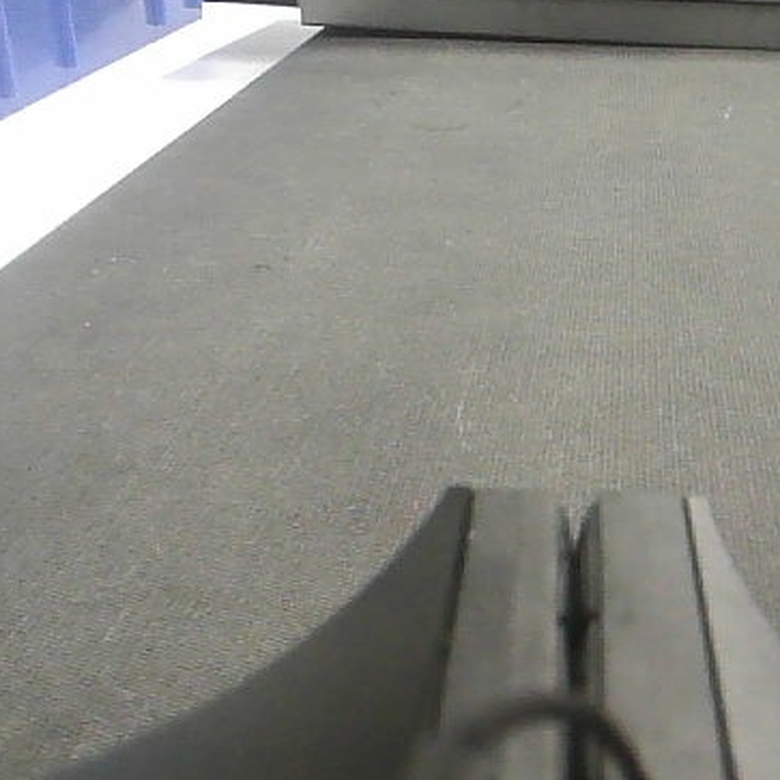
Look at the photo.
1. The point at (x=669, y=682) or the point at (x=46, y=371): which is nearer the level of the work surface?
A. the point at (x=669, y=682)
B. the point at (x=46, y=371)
B
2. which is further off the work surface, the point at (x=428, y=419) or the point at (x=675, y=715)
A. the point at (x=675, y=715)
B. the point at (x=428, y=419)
A
